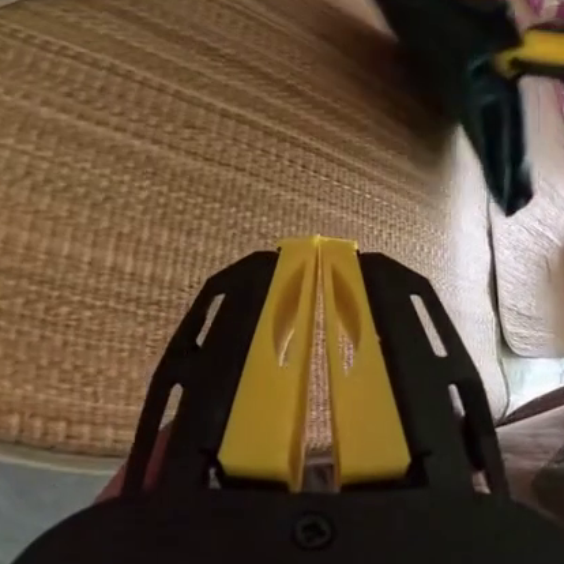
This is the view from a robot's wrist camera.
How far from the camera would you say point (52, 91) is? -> 30.5cm
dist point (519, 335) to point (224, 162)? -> 73.9cm
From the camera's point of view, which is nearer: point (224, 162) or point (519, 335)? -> point (224, 162)
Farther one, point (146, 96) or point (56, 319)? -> point (146, 96)
